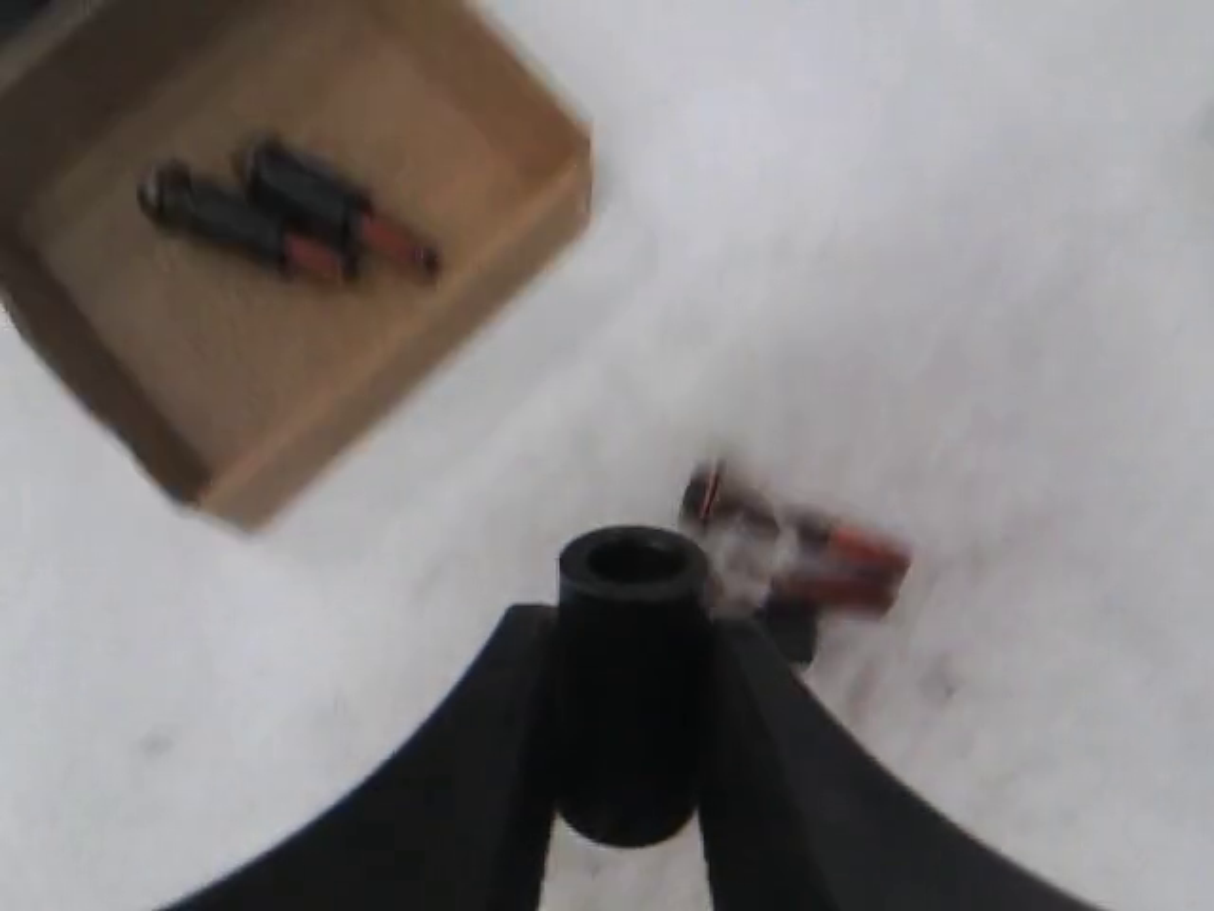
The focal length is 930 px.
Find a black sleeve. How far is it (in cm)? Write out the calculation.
Position in the image: (630, 636)
Endpoints: (623, 847), (638, 527)
Span in the image = sqrt((638 - 623)^2 + (847 - 527)^2) = 320 px
Actual span: about 3.7 cm
Distance = focal length * actual span / span in the image = 930 * 3.7 / 320 = 10.8 cm
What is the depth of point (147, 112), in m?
0.343
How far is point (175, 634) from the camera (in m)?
0.310
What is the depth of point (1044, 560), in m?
0.320
